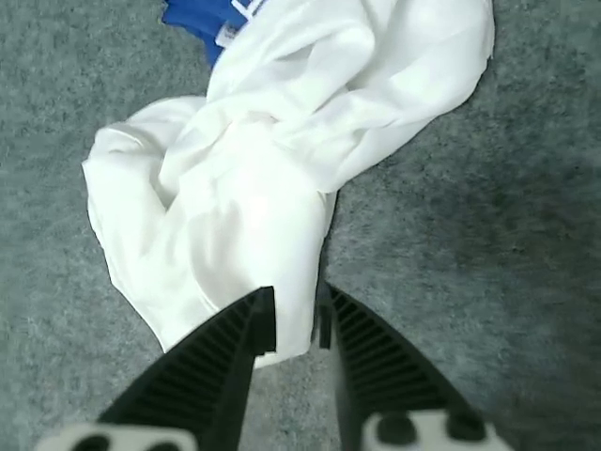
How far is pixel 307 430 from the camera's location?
0.235 meters

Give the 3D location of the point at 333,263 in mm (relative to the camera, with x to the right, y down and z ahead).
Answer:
(20, 21, 239)

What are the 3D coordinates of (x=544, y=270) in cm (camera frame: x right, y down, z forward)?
(12.6, 2.2, 21.9)

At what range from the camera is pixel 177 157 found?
22.1 centimetres

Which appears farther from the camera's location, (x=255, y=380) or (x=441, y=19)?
(x=255, y=380)

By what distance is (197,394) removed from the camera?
0.088 m

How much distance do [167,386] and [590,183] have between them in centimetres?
22.5

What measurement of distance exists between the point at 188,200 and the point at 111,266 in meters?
0.072

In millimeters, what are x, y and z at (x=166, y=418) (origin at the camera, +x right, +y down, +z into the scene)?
(-25, 37, 81)

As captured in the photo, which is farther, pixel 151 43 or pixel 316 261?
pixel 151 43

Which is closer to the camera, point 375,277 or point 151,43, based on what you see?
point 375,277

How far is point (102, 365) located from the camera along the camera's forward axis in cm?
26.3

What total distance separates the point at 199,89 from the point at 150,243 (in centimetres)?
10.4

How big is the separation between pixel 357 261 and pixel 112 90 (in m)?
0.189

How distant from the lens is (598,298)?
213 mm

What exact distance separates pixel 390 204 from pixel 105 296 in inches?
7.20

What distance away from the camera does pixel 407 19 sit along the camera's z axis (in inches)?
8.71

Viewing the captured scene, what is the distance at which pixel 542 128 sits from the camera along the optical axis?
0.223 meters

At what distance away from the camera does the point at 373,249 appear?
0.235 metres

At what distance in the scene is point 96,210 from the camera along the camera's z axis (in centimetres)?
22.8

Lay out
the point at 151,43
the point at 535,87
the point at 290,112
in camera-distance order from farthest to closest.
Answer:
1. the point at 151,43
2. the point at 535,87
3. the point at 290,112

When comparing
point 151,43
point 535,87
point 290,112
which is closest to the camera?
point 290,112

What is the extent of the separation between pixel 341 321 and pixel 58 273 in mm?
230
